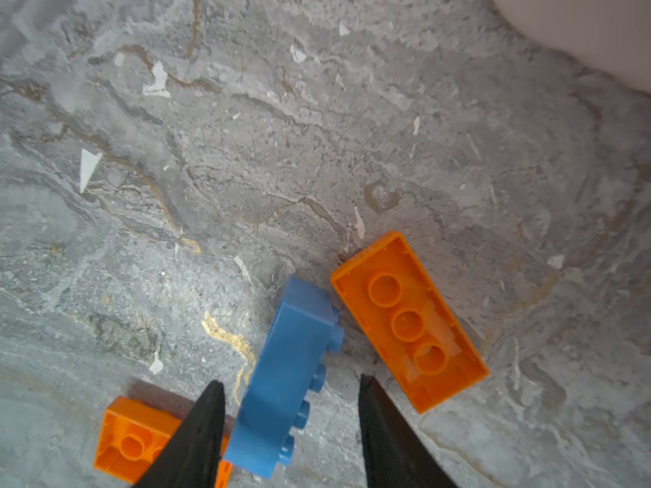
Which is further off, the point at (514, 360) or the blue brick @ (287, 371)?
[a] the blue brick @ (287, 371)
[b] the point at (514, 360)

b

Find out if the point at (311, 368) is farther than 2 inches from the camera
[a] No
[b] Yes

b

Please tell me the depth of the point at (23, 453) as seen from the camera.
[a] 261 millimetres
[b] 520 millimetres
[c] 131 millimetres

c

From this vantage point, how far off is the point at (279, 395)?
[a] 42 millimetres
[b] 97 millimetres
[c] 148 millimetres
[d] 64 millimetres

b

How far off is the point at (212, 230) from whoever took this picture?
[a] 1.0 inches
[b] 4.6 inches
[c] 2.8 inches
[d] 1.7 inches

b

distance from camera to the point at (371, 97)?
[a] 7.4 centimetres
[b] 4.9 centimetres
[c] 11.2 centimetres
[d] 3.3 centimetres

c

